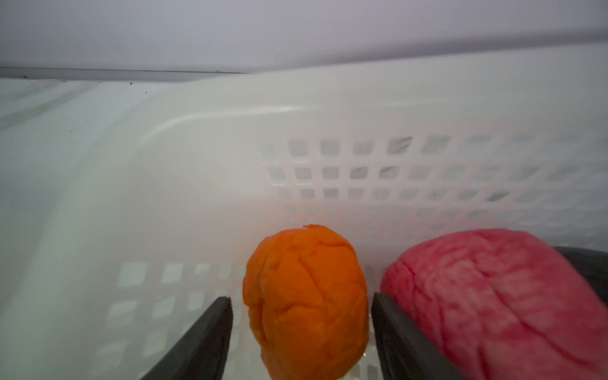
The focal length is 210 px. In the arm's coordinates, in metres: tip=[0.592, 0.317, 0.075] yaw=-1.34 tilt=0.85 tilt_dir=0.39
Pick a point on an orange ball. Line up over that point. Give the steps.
Orange ball: at (305, 288)
Where the gripper would land: (298, 305)
Gap right in the image ≈ 0.006 m
Gap up in the image ≈ 0.008 m
Image right, in the arm's axes = (cos(yaw), sin(yaw)) = (cos(-1.34), sin(-1.34)) = (0.229, -0.973)
Image up, in the arm's axes = (-sin(yaw), cos(yaw)) = (0.973, 0.229)
Move = gap right × image right + gap up × image up = 0.006 × (0.229, -0.973) + 0.008 × (0.973, 0.229) = (0.009, -0.004) m
New position = tip + move = (0.592, 0.317) + (0.009, -0.004) = (0.601, 0.313) m
Distance to move = √(0.009² + (-0.004)²) = 0.010 m
Lined up before the move (within 0.02 m)? 0.010 < 0.02, so yes
